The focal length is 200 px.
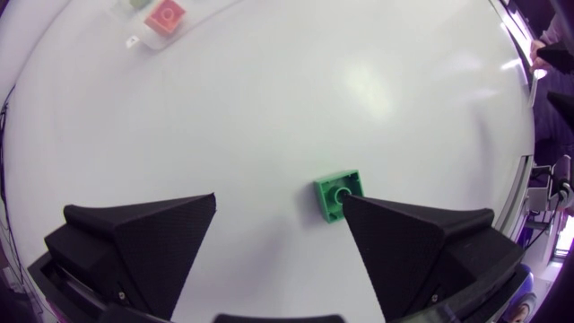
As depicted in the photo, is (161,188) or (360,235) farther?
(161,188)

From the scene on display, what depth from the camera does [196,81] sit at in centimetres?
16.5

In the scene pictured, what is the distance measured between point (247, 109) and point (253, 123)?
0.01 m

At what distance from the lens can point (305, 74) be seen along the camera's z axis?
6.67 inches

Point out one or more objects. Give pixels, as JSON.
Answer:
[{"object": "green brick", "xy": [339, 194]}]

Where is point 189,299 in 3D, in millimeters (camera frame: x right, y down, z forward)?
(-85, 147, 141)

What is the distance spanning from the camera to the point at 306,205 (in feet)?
0.51

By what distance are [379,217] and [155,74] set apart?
0.21 meters

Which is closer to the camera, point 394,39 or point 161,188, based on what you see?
point 161,188

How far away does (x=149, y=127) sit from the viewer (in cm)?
15.8

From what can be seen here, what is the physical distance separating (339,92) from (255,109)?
75 millimetres

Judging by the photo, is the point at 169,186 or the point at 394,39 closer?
the point at 169,186

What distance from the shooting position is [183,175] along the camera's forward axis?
155 millimetres

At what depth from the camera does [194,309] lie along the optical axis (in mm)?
139

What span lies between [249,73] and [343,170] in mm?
115

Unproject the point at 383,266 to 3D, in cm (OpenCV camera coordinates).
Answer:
(4.1, 4.7, 6.3)

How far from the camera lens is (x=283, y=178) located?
0.519ft

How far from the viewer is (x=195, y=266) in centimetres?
14.6
